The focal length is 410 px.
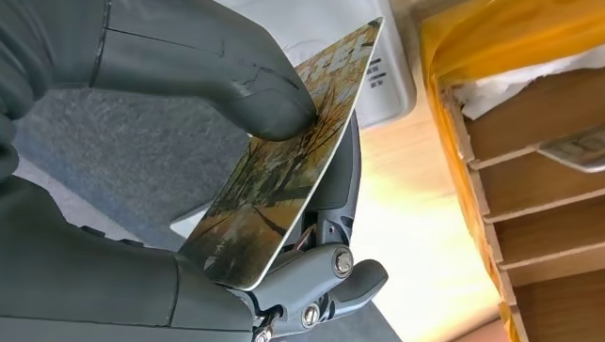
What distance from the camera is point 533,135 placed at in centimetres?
15.9

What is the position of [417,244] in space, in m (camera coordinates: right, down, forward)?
(0.099, 0.064, 0.350)

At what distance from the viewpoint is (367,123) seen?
0.700ft

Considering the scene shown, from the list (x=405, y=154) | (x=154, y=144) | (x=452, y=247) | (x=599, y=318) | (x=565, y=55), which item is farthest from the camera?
(x=154, y=144)

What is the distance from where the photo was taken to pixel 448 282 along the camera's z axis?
397mm

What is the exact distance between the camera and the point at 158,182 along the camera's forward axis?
1.394 metres

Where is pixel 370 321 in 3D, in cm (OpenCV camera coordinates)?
(36.9, 82.4, 219.9)

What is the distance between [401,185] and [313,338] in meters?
2.244

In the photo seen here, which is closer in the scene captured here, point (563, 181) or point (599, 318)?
point (563, 181)

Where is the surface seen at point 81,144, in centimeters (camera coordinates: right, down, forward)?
(-70.2, -8.5, 126.9)

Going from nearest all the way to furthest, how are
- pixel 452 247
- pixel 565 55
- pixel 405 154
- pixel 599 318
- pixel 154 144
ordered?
pixel 565 55 → pixel 599 318 → pixel 405 154 → pixel 452 247 → pixel 154 144

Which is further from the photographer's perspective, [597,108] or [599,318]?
[599,318]

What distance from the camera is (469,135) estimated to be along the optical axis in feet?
0.564

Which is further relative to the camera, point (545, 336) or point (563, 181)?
point (545, 336)

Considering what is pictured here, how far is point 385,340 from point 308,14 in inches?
98.70

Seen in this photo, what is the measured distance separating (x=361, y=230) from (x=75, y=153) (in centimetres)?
124.6

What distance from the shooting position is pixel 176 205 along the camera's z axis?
4.838 feet

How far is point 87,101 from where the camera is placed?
1154mm

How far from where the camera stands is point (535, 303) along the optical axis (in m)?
0.227

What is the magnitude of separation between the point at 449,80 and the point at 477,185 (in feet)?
0.145

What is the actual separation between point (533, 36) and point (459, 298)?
1.105 feet

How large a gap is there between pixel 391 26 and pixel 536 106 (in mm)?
69

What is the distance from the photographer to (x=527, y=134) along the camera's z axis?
0.527 ft
